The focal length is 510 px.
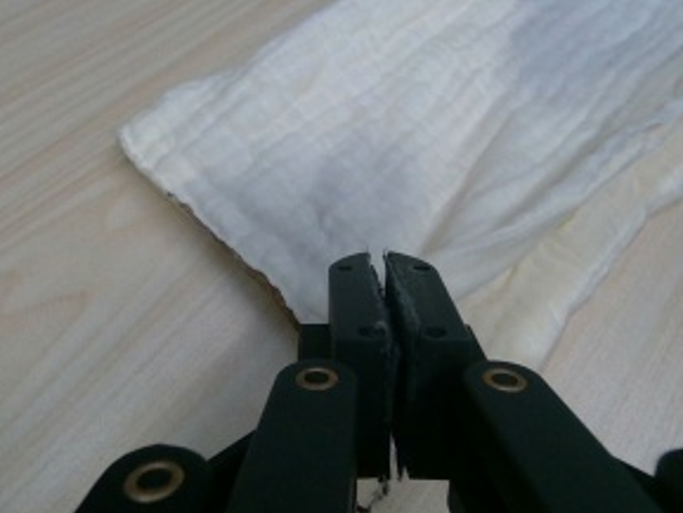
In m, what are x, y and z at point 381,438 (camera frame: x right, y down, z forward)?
(0.006, 0.028, 0.079)

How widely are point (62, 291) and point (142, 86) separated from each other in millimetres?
82

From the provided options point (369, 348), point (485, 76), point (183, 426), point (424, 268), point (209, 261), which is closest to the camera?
point (369, 348)

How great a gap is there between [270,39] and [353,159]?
2.76 inches

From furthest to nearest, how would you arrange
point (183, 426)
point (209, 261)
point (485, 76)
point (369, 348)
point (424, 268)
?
point (485, 76)
point (209, 261)
point (183, 426)
point (424, 268)
point (369, 348)

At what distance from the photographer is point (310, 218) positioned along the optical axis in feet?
0.48

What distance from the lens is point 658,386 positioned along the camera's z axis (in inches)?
5.47

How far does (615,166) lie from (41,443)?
0.18m

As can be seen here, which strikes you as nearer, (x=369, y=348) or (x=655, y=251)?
(x=369, y=348)

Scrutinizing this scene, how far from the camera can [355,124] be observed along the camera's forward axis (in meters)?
0.17

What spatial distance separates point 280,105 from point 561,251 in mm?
99

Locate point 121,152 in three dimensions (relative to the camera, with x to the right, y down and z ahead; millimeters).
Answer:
(-73, -34, 168)

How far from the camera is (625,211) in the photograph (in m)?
0.16

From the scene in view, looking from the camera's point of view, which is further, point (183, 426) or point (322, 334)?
point (183, 426)

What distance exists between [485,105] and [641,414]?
0.352 ft

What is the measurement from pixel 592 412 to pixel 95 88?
190 mm

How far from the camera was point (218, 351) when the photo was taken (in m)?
0.14

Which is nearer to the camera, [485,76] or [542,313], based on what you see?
[542,313]

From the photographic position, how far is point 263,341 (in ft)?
0.46

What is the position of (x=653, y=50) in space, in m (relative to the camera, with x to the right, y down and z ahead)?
(0.119, -0.078, 0.197)

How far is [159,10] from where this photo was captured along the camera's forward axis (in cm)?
20.3

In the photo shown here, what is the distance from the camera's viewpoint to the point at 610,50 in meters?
0.20

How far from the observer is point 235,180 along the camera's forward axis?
15.7 cm
